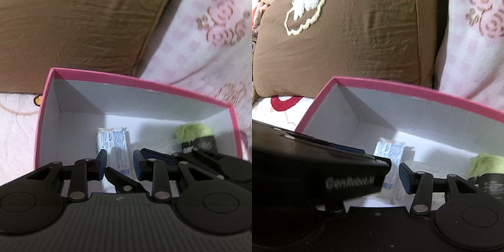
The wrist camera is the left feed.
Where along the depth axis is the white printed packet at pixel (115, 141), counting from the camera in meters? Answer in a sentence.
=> From where the picture was taken, the white printed packet at pixel (115, 141) is about 0.208 m away.
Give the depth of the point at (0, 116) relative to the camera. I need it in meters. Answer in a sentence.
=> The image puts the point at (0, 116) at a depth of 0.168 m.
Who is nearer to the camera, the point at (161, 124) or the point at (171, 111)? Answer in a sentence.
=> For the point at (161, 124) versus the point at (171, 111), closer to the camera is the point at (171, 111).
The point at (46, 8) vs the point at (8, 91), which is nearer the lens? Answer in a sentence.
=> When the point at (46, 8) and the point at (8, 91) are compared by distance to the camera, the closer is the point at (46, 8).
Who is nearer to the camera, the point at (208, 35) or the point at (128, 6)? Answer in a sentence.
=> Of the point at (208, 35) and the point at (128, 6), nearest the camera position is the point at (128, 6).
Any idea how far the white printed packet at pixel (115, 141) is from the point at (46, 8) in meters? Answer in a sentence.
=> Between the white printed packet at pixel (115, 141) and the point at (46, 8), the distance is 0.188 m.
